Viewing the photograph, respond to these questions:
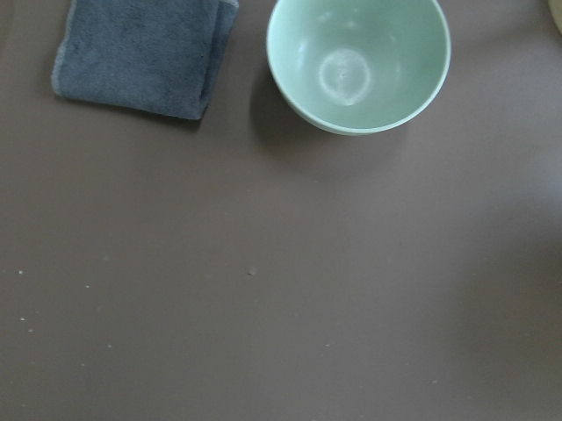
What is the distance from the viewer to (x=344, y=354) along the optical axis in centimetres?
32.6

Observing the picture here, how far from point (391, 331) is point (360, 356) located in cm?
3.2

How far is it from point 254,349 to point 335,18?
0.911 ft

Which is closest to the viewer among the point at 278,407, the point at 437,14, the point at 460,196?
the point at 437,14

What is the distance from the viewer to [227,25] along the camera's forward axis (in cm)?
34.5

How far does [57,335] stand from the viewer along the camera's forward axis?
1.047ft

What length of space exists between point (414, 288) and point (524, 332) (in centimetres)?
9.8

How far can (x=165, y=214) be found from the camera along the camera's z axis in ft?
1.091

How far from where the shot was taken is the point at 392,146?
0.345 m

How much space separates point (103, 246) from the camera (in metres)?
0.328

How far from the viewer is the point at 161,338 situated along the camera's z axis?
32.2 cm

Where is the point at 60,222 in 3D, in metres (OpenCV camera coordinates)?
(-0.180, 0.011, 0.329)

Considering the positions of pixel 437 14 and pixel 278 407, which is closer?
pixel 437 14

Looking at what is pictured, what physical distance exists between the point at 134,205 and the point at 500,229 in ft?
1.002

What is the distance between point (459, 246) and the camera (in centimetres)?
33.8

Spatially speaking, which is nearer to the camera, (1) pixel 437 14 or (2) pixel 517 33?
(1) pixel 437 14

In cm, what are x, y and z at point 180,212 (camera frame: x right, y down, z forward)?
(-8.3, 0.3, 33.3)

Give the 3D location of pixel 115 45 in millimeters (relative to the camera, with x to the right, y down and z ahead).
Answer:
(-139, -137, 337)

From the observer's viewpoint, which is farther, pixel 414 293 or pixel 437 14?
pixel 414 293

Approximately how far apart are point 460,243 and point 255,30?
9.92 inches

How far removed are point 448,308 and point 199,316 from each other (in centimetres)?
20.2

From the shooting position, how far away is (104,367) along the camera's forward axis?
0.318 m

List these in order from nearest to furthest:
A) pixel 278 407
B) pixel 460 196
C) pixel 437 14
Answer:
pixel 437 14 < pixel 278 407 < pixel 460 196
